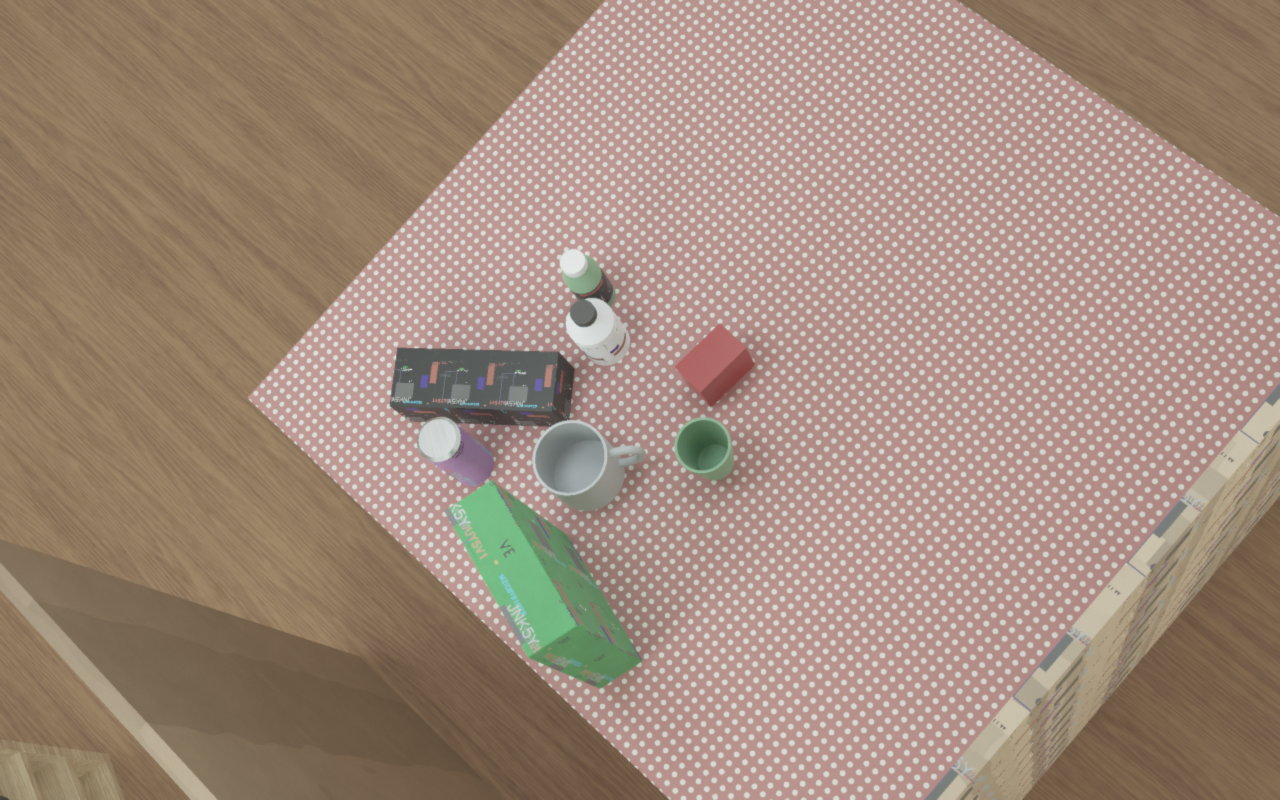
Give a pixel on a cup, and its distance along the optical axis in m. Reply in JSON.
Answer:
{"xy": [705, 448], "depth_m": 1.975}

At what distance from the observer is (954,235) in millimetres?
1981

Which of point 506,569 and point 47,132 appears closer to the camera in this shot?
point 506,569

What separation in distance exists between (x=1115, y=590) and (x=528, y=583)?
1.857 feet

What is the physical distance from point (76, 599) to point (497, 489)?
1.952ft

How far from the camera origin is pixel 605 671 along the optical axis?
6.143ft

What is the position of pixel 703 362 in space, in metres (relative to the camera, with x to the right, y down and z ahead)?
(0.073, -0.043, 1.936)

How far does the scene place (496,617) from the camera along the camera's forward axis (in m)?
1.98

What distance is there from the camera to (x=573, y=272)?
194.4 cm

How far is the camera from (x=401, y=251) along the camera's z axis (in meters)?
2.14

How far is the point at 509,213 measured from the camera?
212.0cm

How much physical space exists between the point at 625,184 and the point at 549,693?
3.661 ft

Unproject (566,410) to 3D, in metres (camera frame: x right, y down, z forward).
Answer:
(-0.088, 0.013, 2.013)

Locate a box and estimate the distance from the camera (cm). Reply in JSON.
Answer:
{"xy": [482, 386], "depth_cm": 198.5}

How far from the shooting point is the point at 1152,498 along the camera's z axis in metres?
1.85

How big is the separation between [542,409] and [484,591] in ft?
0.76

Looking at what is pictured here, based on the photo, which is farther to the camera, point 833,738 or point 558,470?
point 558,470

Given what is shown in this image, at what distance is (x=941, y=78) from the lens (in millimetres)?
2038

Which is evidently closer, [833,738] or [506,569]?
[506,569]
